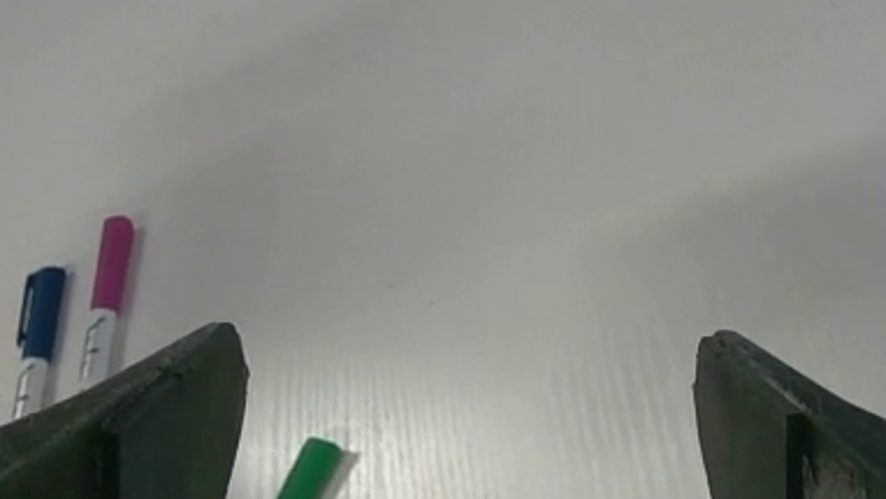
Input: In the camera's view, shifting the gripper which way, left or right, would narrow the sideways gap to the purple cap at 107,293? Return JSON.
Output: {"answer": "left"}
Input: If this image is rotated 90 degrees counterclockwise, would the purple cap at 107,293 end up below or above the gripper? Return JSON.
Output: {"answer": "below"}
